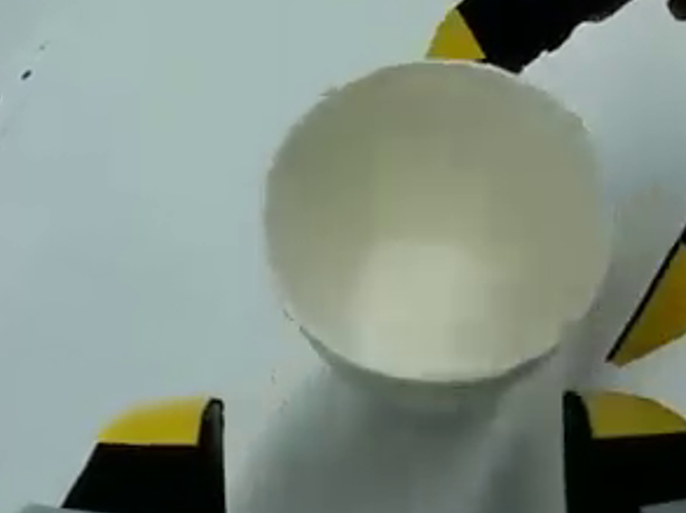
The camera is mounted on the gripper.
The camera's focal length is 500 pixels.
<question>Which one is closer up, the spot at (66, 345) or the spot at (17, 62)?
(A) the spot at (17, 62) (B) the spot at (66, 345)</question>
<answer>(B)</answer>
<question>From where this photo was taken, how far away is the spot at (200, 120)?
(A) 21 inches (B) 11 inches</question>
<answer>(B)</answer>
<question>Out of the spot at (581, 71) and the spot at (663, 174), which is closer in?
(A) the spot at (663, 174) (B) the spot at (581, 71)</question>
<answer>(A)</answer>
